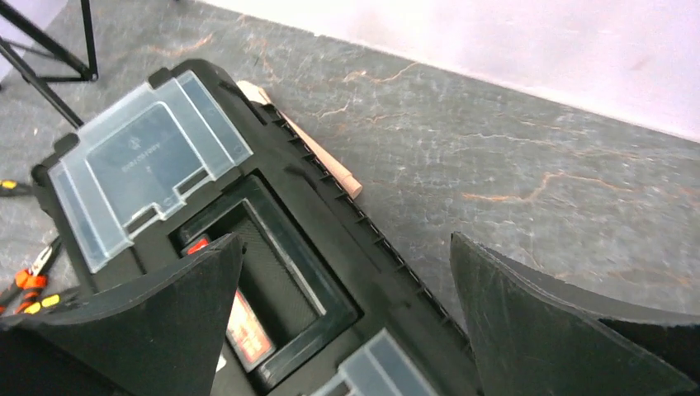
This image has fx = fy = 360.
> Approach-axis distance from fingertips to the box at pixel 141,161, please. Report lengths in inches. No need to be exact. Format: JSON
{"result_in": 4}
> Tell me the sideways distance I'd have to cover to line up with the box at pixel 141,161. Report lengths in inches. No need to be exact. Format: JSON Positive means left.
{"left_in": 6}
